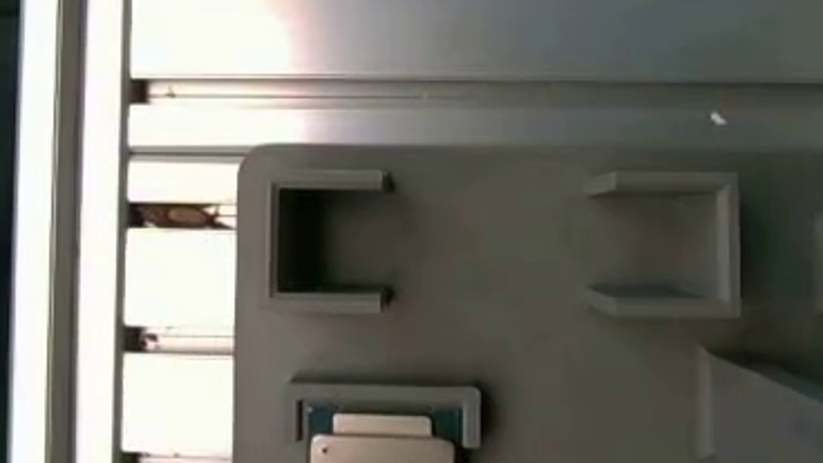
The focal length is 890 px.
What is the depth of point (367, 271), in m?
0.28
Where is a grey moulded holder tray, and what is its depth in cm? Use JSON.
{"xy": [676, 220], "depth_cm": 27.0}
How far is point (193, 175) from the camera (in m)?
0.29
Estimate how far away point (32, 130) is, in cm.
28.7
